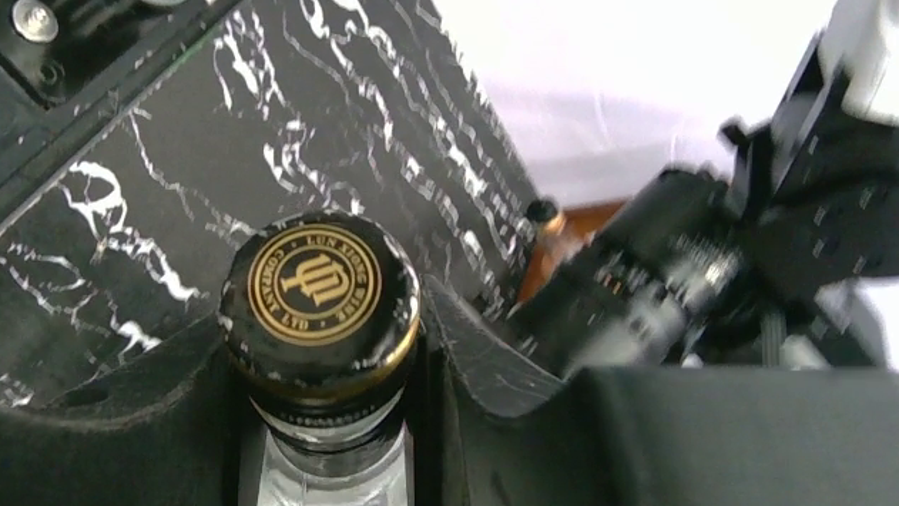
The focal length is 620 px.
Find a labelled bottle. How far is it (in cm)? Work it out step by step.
Position in the image: (322, 287)
Endpoints: (245, 379), (406, 379)
Size in the image = 406 - 245 = 161 px
Actual size ~ 2.3 cm
Depth = focal length * actual size / size in the image = 620 * 2.3 / 161 = 8.9 cm
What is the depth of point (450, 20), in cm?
59.9
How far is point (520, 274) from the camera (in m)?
0.626
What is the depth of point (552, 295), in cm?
26.7
